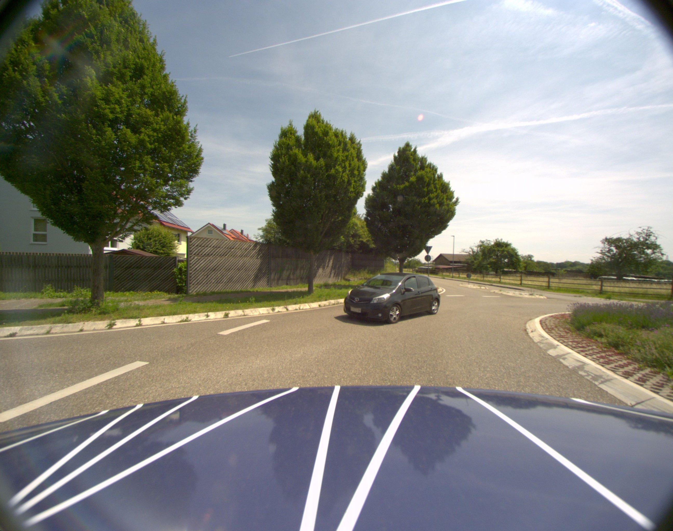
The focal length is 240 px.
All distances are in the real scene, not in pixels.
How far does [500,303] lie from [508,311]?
11.3ft

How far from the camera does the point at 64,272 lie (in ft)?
39.9

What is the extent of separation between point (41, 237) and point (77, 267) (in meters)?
11.0

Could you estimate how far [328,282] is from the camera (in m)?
20.7

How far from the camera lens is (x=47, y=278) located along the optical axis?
39.2 ft

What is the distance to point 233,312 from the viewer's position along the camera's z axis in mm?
7637

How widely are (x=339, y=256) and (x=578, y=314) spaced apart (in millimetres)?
20228

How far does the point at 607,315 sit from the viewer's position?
526 cm

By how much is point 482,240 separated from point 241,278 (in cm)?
5925

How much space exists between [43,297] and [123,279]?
2.91 meters

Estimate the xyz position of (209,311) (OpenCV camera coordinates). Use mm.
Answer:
(-4209, 1421, 7766)

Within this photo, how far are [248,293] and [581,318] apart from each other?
43.8 ft

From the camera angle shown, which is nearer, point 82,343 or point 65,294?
point 82,343

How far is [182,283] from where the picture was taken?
1416 centimetres

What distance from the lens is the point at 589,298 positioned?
19.9 metres

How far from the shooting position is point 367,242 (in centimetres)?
2500

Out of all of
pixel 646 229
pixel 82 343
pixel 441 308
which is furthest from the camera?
pixel 646 229

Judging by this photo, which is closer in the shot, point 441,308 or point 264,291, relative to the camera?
point 441,308

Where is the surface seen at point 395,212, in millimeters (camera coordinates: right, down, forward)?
(4072, -3956, 16829)

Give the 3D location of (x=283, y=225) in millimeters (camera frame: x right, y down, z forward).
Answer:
(-2650, -2071, 11457)

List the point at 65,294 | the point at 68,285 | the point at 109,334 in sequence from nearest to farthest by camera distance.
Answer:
the point at 109,334, the point at 65,294, the point at 68,285

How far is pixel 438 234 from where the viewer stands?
1815 centimetres
